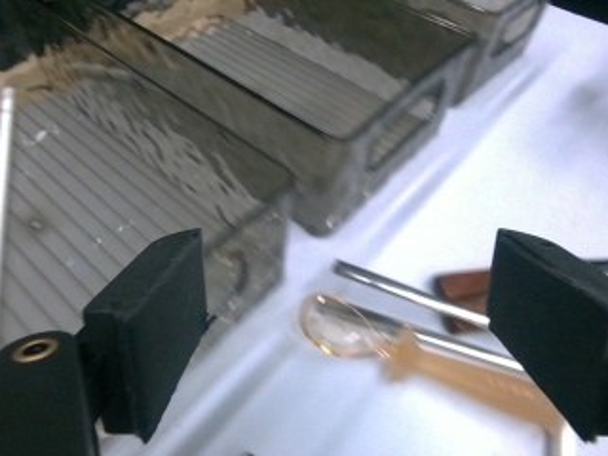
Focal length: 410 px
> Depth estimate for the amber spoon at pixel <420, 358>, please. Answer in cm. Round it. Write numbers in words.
twenty centimetres
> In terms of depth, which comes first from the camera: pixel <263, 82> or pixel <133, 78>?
pixel <133, 78>
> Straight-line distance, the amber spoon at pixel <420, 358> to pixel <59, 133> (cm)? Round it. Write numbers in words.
twenty-seven centimetres
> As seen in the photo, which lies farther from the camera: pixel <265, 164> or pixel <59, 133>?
pixel <59, 133>
